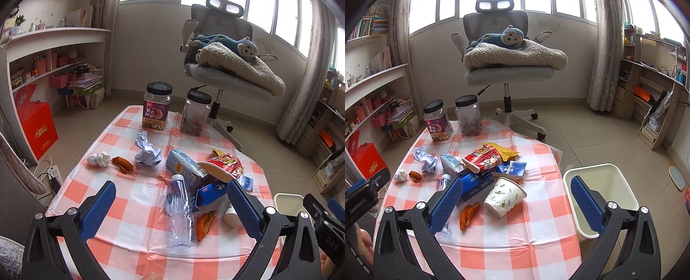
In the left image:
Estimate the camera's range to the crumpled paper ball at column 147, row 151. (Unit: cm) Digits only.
34.8
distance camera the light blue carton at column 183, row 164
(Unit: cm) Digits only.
34.7
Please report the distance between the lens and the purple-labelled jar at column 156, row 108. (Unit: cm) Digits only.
48.3
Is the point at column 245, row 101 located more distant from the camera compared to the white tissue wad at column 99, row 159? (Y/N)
Y.
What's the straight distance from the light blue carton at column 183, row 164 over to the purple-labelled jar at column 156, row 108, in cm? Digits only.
23.7
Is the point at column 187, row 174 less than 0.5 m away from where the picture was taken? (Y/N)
Y.
